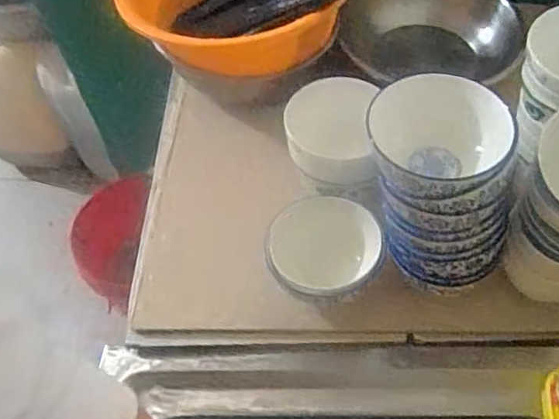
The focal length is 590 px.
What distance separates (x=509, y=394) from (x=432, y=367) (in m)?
0.089

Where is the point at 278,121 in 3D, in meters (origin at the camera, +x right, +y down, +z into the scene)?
(0.005, -0.115, 0.814)

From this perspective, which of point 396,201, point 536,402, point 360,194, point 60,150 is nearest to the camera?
point 396,201

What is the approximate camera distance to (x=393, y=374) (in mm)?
625

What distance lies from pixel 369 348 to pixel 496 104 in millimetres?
298

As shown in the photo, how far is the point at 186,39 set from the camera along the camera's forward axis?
0.714 m

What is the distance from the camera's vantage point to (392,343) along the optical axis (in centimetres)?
63.7

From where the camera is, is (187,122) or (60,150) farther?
(60,150)

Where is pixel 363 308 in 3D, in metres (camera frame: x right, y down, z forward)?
(0.096, 0.112, 0.654)

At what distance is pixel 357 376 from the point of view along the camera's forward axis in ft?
2.066

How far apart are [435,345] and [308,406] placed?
152mm

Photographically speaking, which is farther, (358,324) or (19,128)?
(19,128)

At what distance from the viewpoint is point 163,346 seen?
0.662 metres

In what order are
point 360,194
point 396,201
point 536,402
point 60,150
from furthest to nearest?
point 60,150 > point 360,194 > point 536,402 > point 396,201

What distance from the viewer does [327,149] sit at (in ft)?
2.123

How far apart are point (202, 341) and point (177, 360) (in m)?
0.032

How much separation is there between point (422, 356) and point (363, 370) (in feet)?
0.222

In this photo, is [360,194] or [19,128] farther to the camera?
[19,128]

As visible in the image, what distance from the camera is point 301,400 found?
24.68 inches

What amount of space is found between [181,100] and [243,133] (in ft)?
0.314

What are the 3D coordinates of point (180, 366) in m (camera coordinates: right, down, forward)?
(-0.100, 0.170, 0.657)

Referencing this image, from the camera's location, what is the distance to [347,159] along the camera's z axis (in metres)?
0.639

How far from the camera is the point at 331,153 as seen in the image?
0.645 meters
